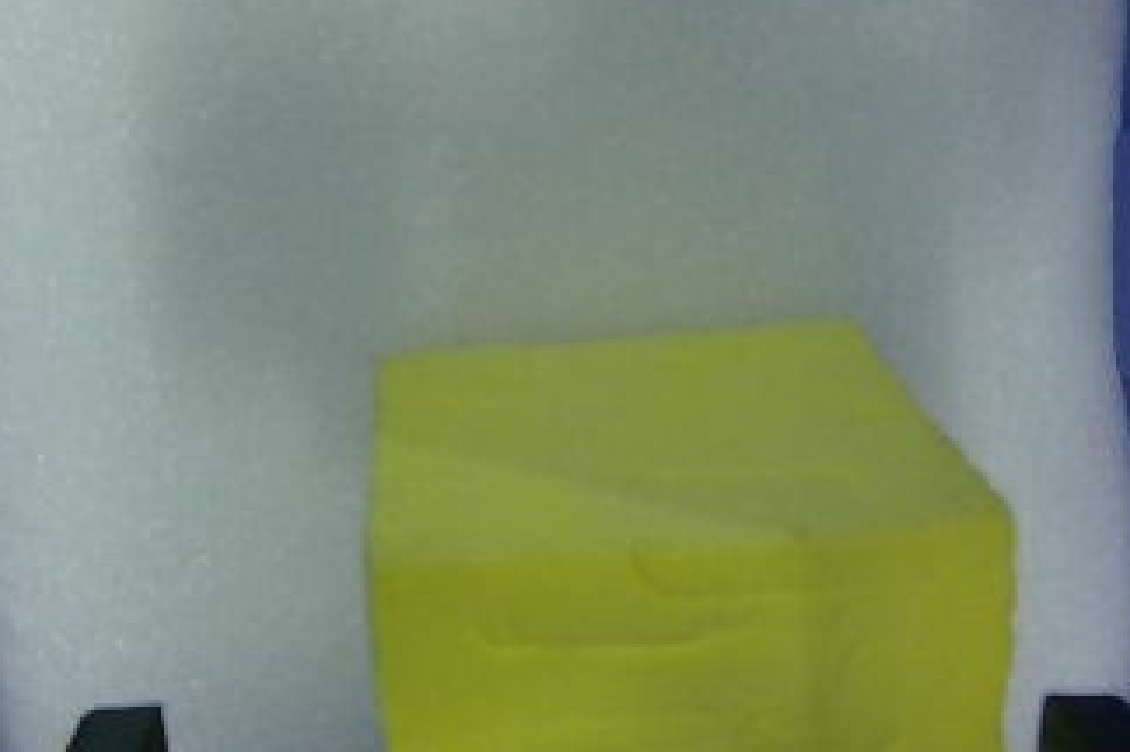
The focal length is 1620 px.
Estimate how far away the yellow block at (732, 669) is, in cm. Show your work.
Physical span ≈ 6.0 cm
Edge pixels: (379, 669), (1005, 669)
Span in pixels = 1005 - 379 = 626 px
Distance from the camera = focal length × physical span / span in pixels = 1620 × 6.0 / 626 = 15.5 cm
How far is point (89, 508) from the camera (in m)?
0.213
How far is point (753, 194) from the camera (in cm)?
20.6
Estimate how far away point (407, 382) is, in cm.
20.1
